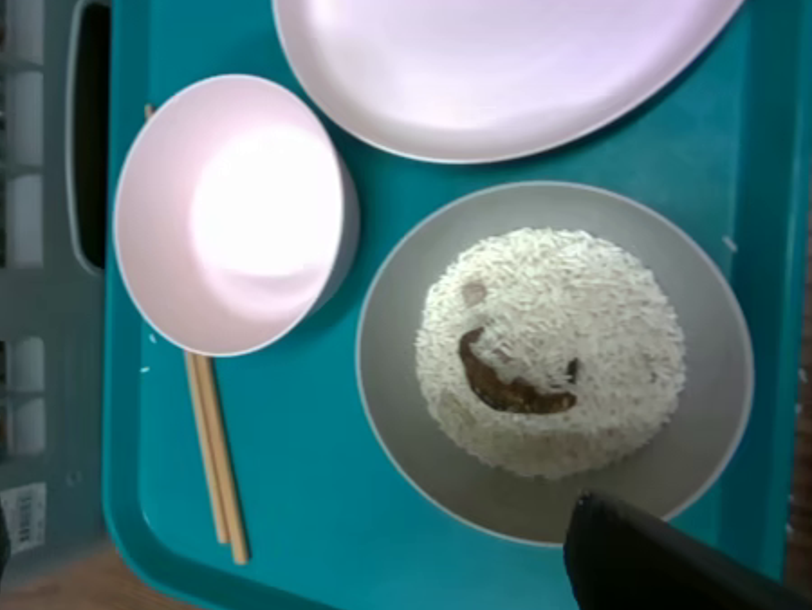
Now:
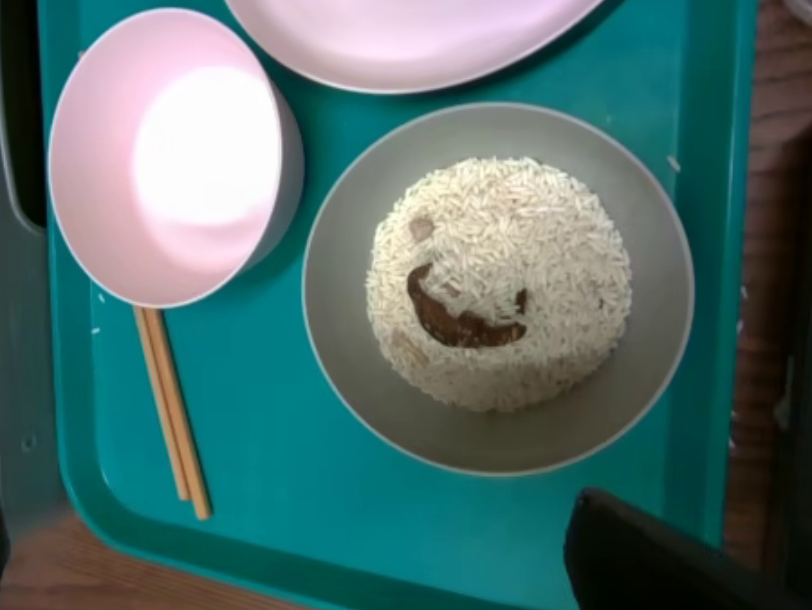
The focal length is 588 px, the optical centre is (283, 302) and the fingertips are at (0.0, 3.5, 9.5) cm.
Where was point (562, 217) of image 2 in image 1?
[615, 290]
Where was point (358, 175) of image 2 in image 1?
[415, 242]
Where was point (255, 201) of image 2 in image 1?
[313, 258]
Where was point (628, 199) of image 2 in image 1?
[683, 277]
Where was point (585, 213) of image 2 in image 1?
[639, 288]
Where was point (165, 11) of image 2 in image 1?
[233, 77]
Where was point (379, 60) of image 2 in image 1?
[439, 129]
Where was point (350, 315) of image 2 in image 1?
[400, 373]
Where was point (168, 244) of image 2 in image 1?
[225, 294]
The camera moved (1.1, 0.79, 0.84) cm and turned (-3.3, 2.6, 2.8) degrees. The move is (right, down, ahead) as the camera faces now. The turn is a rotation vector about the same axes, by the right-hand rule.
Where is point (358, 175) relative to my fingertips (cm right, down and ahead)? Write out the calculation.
In image 1: (415, 242)
Lens distortion: small
Corrected for the turn = (415, 242) rotated by (3.3, -2.6, -2.8) degrees = (384, 203)
Shift in y = 203 - 175 = 28 px
Pixels from centre = 203 - 302 = -99 px
Depth = (focal length * move down - pixels from centre * move ahead) / shift = (588 * 0.79 - (-99) * 0.84) / 28 = (464.52 - (-83.16)) / 28 = 547.68 / 28 = 19.6 cm
Right of the camera = (x - centre x) * depth / focal length = (358 - 283) * 19.6 / 588 = 2.5 cm
Down from the camera = (y - centre y) * depth / focal length = (175 - 302) * 19.6 / 588 = -4.2 cm
From the fingertips = (right, down, depth) - fingertips = (2.5, -4.2, 19.6) - (0.0, 3.5, 9.5) = (2.5, -7.7, 10.1) cm
Between the fingers? no
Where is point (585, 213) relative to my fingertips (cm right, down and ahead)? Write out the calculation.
In image 1: (639, 288)
Lens distortion: small
Corrected for the turn = (639, 288) rotated by (3.3, -2.6, -2.8) degrees = (603, 238)
Shift in y = 238 - 213 = 25 px
Pixels from centre = 238 - 302 = -64 px
Depth = (focal length * move down - pixels from centre * move ahead) / shift = (588 * 0.79 - (-64) * 0.84) / 25 = (464.52 - (-53.76)) / 25 = 518.28 / 25 = 20.7 cm
Right of the camera = (x - centre x) * depth / focal length = (585 - 283) * 20.7 / 588 = 10.6 cm
Down from the camera = (y - centre y) * depth / focal length = (213 - 302) * 20.7 / 588 = -3.1 cm
From the fingertips = (right, down, depth) - fingertips = (10.6, -3.1, 20.7) - (0.0, 3.5, 9.5) = (10.6, -6.6, 11.2) cm
Between the fingers? no
